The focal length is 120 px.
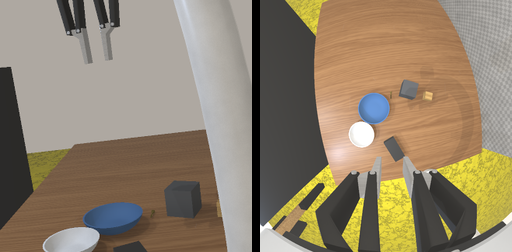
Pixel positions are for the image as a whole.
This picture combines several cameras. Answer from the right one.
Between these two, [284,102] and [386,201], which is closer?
[284,102]

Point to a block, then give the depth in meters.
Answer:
(394, 149), 0.412 meters

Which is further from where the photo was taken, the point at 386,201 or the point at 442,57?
the point at 386,201

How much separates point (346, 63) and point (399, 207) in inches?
68.43

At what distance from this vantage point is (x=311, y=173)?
54.5 centimetres

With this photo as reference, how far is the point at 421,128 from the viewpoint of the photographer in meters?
0.439

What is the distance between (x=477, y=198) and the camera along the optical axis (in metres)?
1.431

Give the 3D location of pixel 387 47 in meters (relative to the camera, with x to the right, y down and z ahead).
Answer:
(0.007, -0.326, 0.409)

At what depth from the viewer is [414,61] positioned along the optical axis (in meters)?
0.417

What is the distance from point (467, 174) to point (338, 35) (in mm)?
2095

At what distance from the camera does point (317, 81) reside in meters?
0.411

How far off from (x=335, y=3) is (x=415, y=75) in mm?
678

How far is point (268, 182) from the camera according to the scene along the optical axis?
0.237m

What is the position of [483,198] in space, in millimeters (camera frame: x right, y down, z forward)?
(1953, 1454, 1443)

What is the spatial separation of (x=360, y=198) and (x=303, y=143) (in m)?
1.202

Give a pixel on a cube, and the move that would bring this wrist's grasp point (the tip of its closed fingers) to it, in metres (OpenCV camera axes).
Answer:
(408,89), offset (0.069, -0.168, 0.240)

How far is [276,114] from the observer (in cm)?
35.8

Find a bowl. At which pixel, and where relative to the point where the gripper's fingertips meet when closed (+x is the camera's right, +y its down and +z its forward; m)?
(361, 134), offset (-0.099, -0.015, 0.296)

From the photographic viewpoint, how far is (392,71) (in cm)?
41.8
